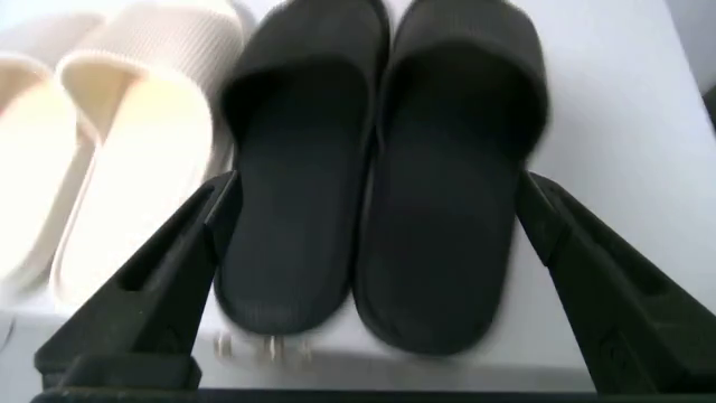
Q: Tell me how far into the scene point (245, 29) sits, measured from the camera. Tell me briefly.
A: The distance from the camera to point (245, 29) is 305 millimeters.
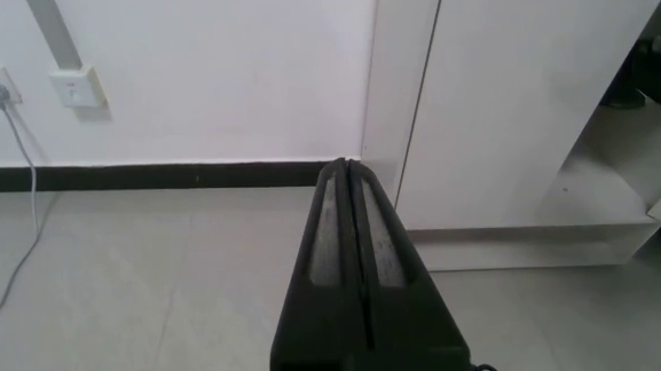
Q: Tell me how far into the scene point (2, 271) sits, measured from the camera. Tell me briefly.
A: The distance from the camera to point (2, 271) is 749 millimeters.
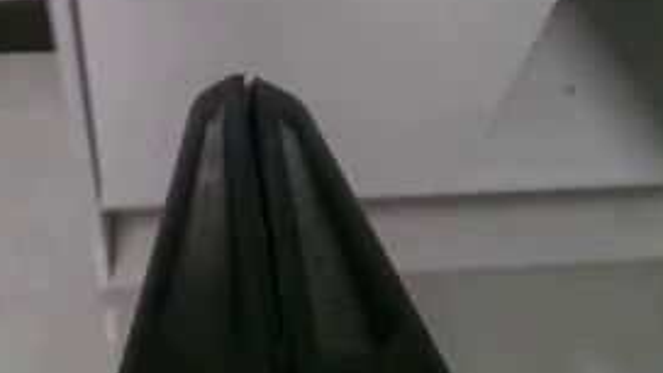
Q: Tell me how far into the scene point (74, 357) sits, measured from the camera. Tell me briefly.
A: The distance from the camera to point (74, 357) is 649 millimeters.
